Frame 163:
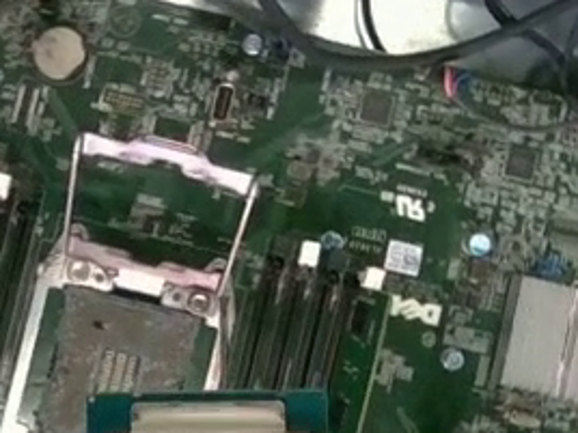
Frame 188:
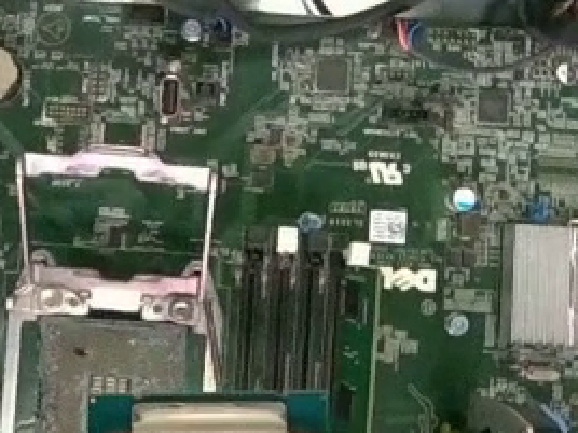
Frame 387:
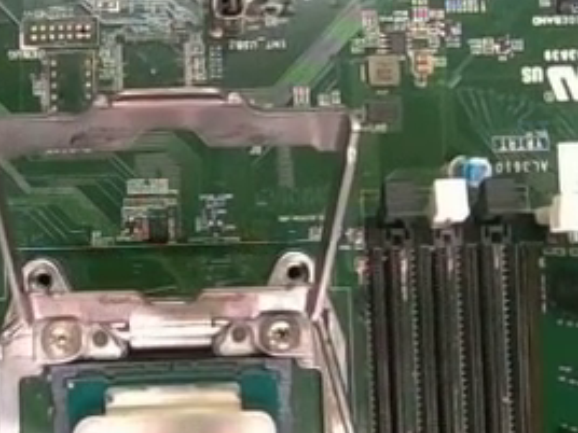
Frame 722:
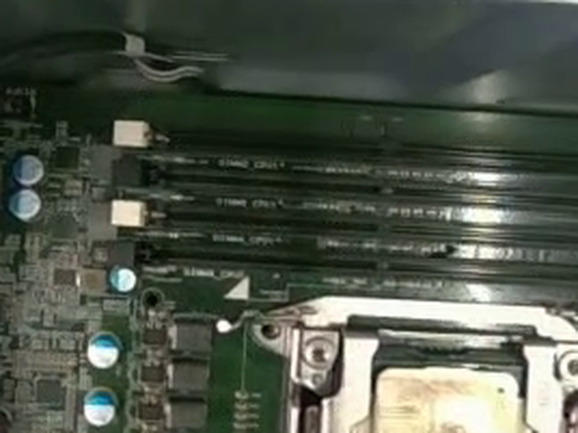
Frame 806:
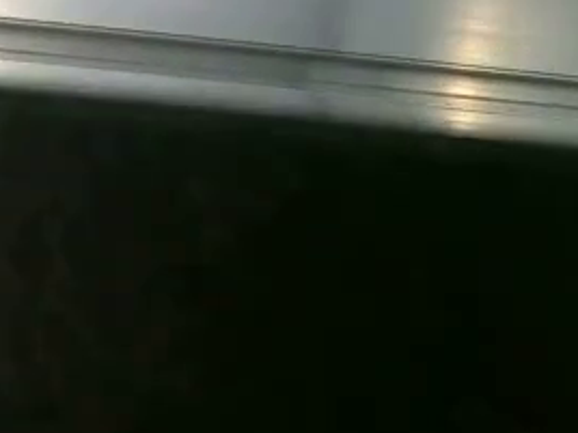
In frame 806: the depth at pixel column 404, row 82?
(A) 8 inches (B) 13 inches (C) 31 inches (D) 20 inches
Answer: A
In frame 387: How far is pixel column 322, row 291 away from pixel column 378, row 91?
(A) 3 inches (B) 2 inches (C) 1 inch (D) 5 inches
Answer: B
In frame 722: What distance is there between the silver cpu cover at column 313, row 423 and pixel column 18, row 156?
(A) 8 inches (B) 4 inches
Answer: B
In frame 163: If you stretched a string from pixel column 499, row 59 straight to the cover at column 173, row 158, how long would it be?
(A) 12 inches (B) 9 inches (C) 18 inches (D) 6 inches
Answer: D
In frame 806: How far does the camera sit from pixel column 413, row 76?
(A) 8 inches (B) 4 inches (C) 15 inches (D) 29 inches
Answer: A
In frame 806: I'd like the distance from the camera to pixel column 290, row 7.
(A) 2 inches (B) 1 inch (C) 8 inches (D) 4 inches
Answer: C
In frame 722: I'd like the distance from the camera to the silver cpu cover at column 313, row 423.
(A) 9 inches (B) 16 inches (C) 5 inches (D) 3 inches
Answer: A
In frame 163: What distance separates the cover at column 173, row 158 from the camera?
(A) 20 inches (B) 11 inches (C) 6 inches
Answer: B
